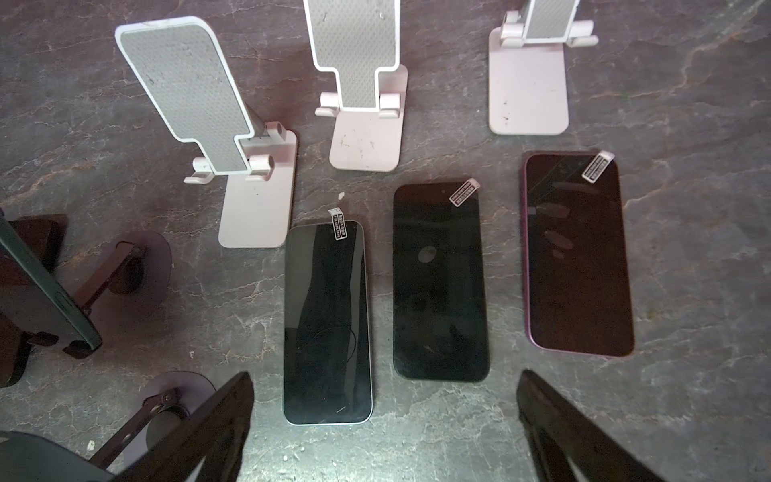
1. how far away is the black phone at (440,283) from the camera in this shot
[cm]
Approximately 21.6 cm
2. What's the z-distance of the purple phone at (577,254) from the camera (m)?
Approximately 0.208 m
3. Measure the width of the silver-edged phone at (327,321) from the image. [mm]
Approximately 70 mm
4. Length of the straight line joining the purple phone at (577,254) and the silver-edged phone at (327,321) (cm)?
Approximately 20.0 cm
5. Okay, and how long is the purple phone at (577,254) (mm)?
Approximately 147 mm
